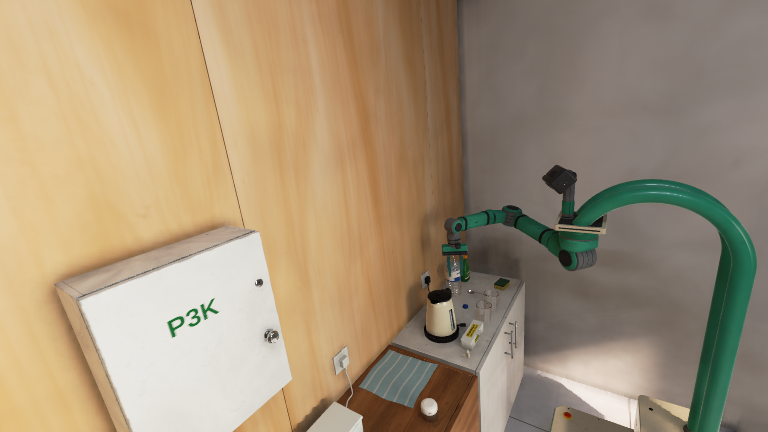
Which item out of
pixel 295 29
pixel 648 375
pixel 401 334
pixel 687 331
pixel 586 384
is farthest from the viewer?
pixel 586 384

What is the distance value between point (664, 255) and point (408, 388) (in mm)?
1607

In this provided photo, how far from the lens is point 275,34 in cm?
99.9

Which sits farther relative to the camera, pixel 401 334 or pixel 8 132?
pixel 401 334

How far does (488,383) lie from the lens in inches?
62.04

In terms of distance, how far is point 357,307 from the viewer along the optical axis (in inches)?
56.74

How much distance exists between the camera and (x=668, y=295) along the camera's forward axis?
1883 mm

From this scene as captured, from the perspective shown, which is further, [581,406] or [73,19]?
[581,406]

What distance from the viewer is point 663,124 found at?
1682 millimetres

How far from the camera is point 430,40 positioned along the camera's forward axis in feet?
5.924

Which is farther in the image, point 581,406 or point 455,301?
point 581,406

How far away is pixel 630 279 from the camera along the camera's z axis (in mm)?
1965

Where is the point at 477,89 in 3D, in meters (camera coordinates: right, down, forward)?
(0.604, -0.817, 2.133)

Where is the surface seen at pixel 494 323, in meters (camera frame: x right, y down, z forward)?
(0.586, 0.570, 1.751)

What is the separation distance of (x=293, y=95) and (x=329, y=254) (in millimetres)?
580

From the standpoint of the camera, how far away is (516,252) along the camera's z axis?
2304mm

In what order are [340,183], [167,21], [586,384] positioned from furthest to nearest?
[586,384]
[340,183]
[167,21]

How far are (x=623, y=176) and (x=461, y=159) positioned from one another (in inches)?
36.84

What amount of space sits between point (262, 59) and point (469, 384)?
1428 millimetres

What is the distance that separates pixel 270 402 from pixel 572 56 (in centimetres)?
216.9

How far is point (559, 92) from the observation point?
189.0 centimetres

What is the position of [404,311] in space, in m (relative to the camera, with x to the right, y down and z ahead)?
(0.111, 0.518, 1.793)

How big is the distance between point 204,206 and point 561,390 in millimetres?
2527
